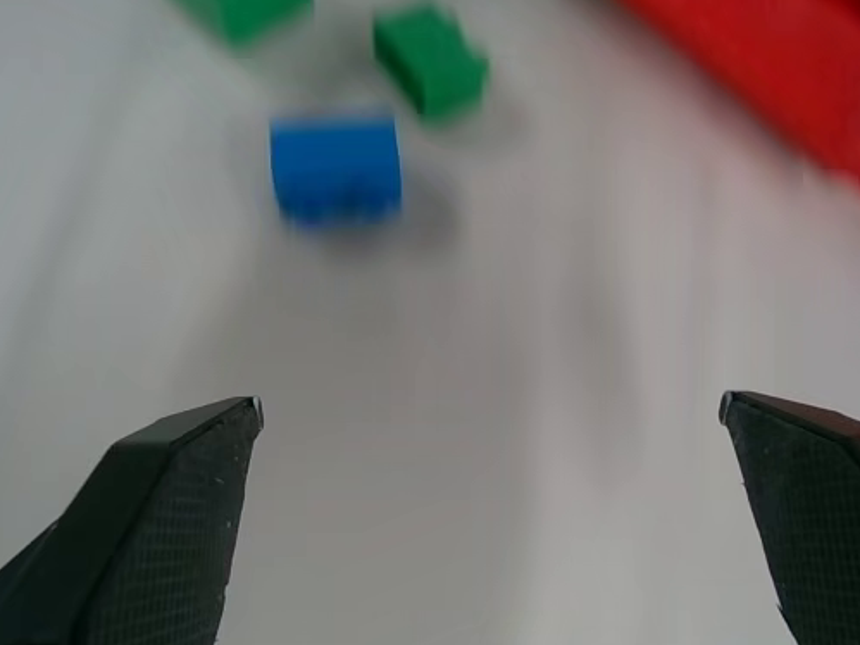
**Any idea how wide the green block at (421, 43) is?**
22 mm

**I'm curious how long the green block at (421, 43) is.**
32 mm

